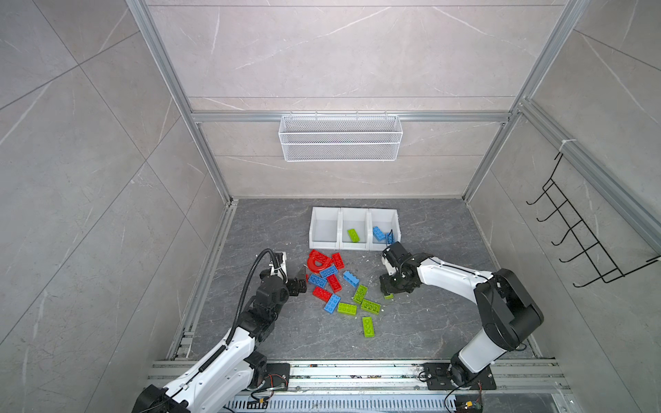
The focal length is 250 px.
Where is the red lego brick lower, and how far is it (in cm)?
(322, 294), 90.1 cm
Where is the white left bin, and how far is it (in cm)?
(324, 233), 108.8 cm
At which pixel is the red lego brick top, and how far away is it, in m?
(337, 257), 0.999 m
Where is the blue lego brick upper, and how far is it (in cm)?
(331, 270), 95.8 cm
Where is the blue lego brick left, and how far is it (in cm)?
(317, 281), 93.3 cm
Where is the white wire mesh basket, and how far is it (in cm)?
(380, 141), 89.8 cm
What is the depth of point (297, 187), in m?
1.24
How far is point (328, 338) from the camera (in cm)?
82.3
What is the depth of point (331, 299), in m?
0.89
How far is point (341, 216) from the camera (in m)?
1.06
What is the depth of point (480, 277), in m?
0.52
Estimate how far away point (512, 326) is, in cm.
46.0
